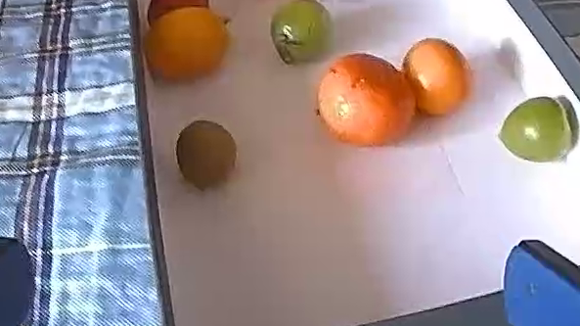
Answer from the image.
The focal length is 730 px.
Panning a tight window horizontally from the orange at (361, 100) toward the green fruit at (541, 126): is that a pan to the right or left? right
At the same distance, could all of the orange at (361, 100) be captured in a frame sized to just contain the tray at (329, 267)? yes
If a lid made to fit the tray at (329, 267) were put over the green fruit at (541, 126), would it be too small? no
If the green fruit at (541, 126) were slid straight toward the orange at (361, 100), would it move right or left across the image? left
